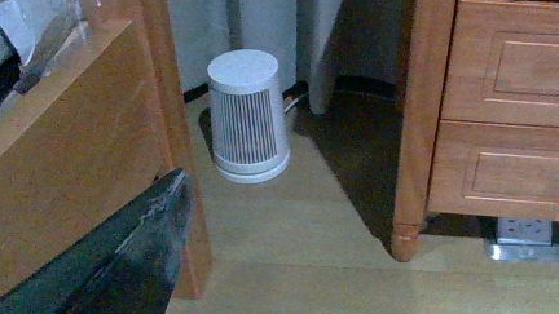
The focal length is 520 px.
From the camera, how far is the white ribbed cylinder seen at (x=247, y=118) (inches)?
about 32.0 in

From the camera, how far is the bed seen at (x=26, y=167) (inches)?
about 12.1 in

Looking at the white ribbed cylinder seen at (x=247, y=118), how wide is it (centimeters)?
about 12.3 cm

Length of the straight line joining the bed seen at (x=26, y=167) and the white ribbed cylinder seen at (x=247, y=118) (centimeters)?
about 50.9 cm

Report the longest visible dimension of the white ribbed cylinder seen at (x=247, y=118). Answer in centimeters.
about 22.3 cm

